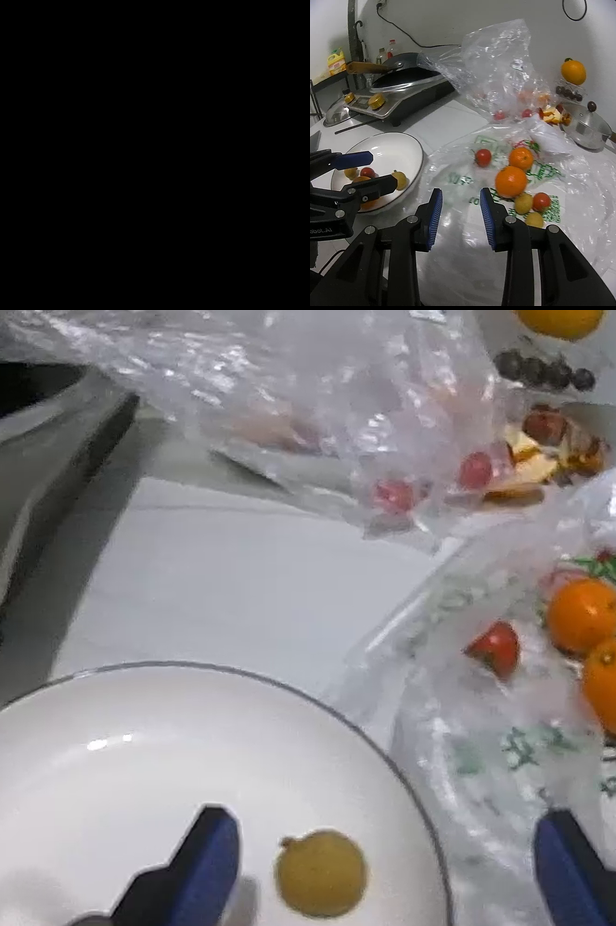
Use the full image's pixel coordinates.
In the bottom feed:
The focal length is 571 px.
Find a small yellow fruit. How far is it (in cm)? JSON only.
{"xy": [321, 873], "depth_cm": 15.0}
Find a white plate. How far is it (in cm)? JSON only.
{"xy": [33, 745], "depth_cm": 17.5}
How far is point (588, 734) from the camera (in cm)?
24.0
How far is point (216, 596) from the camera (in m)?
0.289
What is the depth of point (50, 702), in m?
0.181
